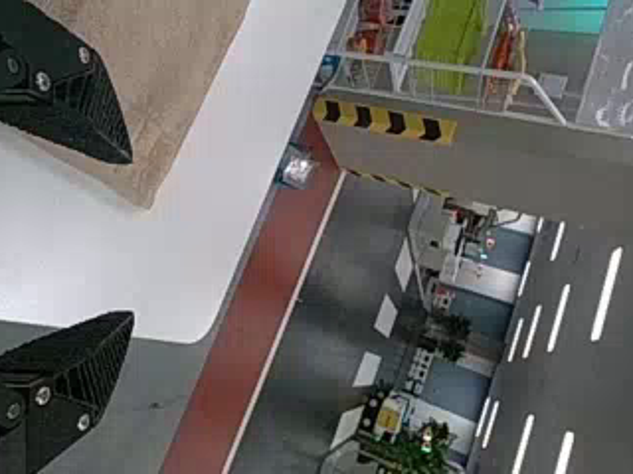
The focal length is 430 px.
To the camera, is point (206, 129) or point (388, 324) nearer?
point (206, 129)

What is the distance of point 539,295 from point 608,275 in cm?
490.3

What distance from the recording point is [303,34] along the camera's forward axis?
56.1 centimetres

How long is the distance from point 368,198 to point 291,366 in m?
1.767

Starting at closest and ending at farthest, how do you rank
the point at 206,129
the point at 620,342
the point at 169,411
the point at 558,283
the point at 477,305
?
the point at 206,129, the point at 169,411, the point at 620,342, the point at 558,283, the point at 477,305

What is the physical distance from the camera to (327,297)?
3.899m

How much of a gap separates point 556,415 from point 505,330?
730.7 cm

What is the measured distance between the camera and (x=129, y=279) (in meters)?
0.395

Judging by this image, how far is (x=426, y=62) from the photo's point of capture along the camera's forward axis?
1546 millimetres

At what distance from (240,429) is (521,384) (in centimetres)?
836.6

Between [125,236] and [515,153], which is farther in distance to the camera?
[515,153]

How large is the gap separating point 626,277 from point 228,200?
20.399 ft

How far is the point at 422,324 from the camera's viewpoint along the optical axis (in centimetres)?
1239.5

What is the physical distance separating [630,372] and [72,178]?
5369 millimetres

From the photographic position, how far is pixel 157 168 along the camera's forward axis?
0.368 m

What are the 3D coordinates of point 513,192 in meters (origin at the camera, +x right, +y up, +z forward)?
(1.136, 0.259, 2.556)

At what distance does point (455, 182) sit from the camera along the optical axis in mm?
2714

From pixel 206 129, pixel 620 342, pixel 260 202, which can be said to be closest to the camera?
pixel 206 129

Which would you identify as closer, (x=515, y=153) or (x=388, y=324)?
(x=515, y=153)

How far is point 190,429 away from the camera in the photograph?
7.450 ft

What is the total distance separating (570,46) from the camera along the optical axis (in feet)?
7.258

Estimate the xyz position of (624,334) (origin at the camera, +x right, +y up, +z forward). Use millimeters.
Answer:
(3321, -1060, 4838)

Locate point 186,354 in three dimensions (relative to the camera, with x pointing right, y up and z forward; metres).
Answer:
(-0.622, -0.564, 2.021)
